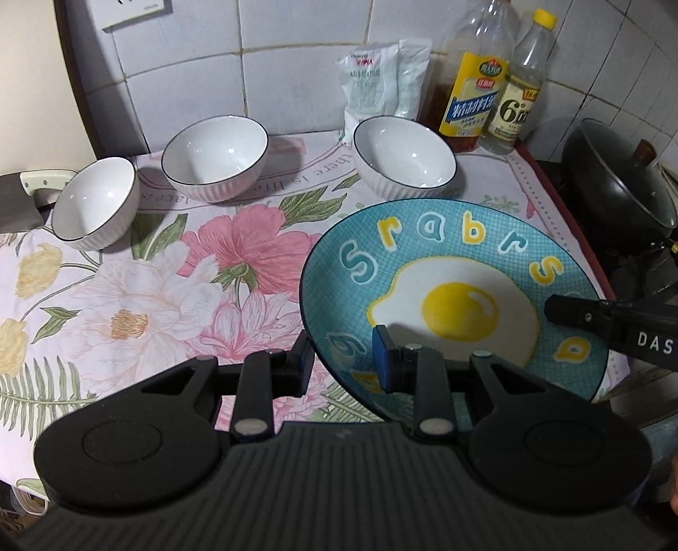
the surface at (x=88, y=165) distance to camera ... 10.9 inches
the surface at (x=407, y=295) camera depth ... 7.8 inches
the surface at (x=270, y=159) distance from lens ... 14.9 inches
depth at the surface at (x=104, y=288) ... 10.5 inches
closer to camera (the surface at (x=564, y=116) vs the surface at (x=395, y=101)) ... the surface at (x=395, y=101)
lens-to-surface at (x=214, y=101) distance ... 13.5 inches
the surface at (x=88, y=165)–the surface at (x=564, y=116) distance ... 30.3 inches
the surface at (x=214, y=101) distance from the surface at (x=270, y=159) ... 4.3 inches
